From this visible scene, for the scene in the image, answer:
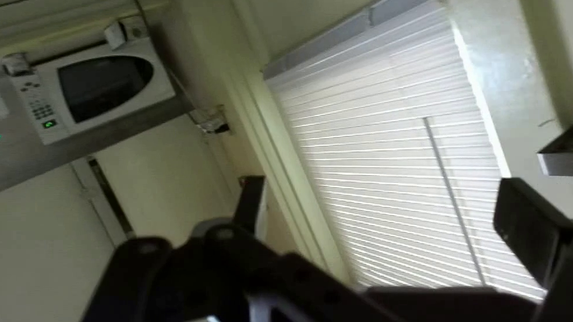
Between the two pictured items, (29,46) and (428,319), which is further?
(29,46)

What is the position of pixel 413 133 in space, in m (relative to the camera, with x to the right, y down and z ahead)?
(0.243, -0.053, 0.810)

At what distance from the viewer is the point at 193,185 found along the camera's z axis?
1.562 meters

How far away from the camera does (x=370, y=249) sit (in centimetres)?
113.5

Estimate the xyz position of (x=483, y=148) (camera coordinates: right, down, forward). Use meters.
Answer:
(0.323, -0.020, 0.690)

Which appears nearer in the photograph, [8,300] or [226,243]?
[226,243]

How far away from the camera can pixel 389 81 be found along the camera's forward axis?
31.60 inches

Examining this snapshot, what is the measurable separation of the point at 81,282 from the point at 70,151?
44.1 centimetres

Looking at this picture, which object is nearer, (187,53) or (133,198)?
(187,53)

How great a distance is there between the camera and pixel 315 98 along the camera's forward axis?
103.9 cm

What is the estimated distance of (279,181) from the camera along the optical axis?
1272 mm

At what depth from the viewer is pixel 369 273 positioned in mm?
1199

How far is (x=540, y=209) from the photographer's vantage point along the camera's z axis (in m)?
0.129

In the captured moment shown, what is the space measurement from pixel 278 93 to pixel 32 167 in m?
0.859

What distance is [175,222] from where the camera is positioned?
5.055 feet

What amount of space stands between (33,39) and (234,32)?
1.784 feet

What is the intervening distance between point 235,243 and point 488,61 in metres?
0.479

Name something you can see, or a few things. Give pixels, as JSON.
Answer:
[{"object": "white window blind", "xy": [383, 165]}]
